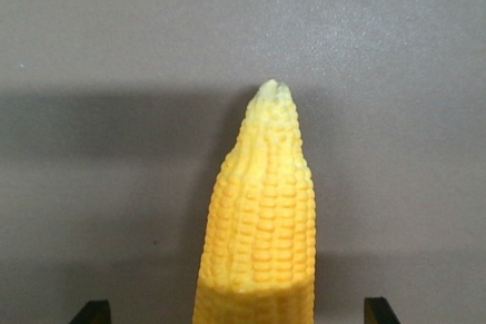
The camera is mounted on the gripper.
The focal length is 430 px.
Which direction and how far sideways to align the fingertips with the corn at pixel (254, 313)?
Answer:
0.6 cm right
